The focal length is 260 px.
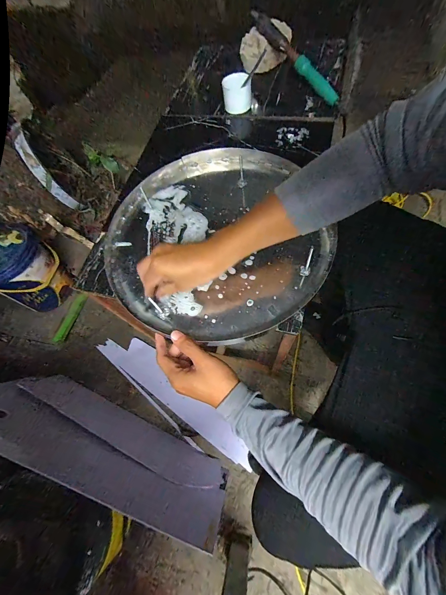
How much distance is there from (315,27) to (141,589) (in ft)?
5.123

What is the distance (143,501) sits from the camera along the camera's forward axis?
67.3 centimetres

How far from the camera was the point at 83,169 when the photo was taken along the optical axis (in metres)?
1.170

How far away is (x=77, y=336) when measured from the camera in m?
1.001

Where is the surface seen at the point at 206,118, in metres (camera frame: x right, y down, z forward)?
(-0.040, -0.423, 0.609)

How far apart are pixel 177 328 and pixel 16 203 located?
921 millimetres

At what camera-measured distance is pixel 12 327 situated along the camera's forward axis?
0.913 metres

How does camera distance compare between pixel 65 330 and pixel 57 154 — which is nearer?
pixel 65 330

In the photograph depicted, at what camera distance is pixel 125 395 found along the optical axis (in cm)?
96.8

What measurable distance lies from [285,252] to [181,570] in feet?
3.107

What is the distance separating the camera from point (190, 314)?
0.417 meters

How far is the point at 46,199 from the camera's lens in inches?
38.52

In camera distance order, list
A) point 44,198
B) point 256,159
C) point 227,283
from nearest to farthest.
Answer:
point 227,283, point 256,159, point 44,198

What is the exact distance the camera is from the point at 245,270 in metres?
0.440

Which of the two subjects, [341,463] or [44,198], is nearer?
[341,463]

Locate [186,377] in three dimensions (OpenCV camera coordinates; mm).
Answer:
(-50, 110, 351)

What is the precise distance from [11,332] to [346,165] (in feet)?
3.659

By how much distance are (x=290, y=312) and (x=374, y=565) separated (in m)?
0.285

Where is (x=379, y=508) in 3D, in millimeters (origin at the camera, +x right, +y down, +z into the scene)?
(159, 215, 262)

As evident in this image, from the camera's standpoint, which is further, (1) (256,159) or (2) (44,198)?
(2) (44,198)

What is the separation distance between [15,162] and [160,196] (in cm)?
72.3

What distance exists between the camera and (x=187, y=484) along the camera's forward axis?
2.411 ft

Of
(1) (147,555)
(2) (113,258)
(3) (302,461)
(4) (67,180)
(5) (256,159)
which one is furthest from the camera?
(4) (67,180)
